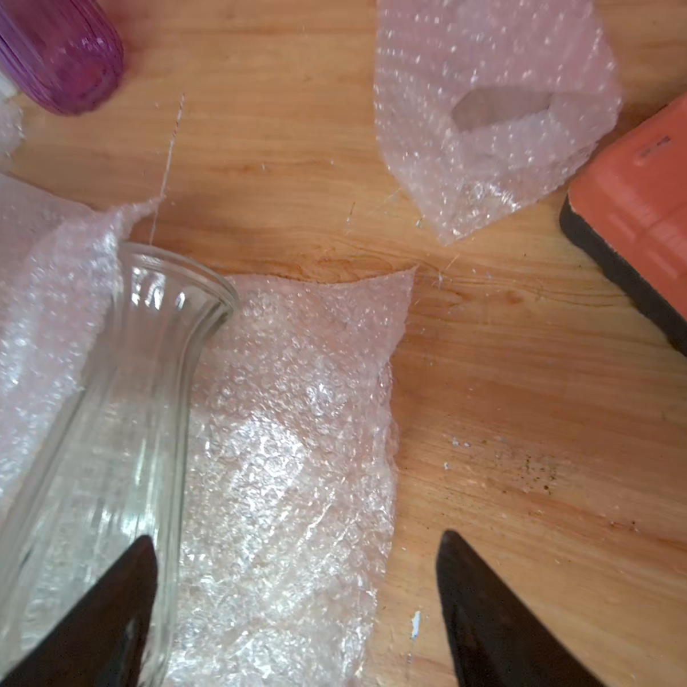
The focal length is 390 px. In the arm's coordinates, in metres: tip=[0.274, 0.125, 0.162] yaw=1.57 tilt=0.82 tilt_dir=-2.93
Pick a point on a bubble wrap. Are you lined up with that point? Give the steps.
Bubble wrap: pixel (496, 75)
Where the gripper would land if lowered vertically: (353, 509)
Gap right in the image ~ 0.080 m
Gap up in the image ~ 0.179 m
Image right, in the arm's axes = (cos(yaw), sin(yaw)) = (cos(1.57), sin(1.57)) = (0.001, 1.000)
Image up, in the arm's axes = (-sin(yaw), cos(yaw)) = (-1.000, 0.001)
Move = gap right * image right + gap up * image up = 0.080 * (0.001, 1.000) + 0.179 * (-1.000, 0.001) = (-0.179, 0.080) m
New position = tip + move = (0.274, 0.125) + (-0.179, 0.080) = (0.095, 0.205) m
Length of the move = sqrt((-0.179)**2 + 0.080**2) = 0.196 m
Lined up (within 0.02 m)? 0.196 >= 0.02, so no
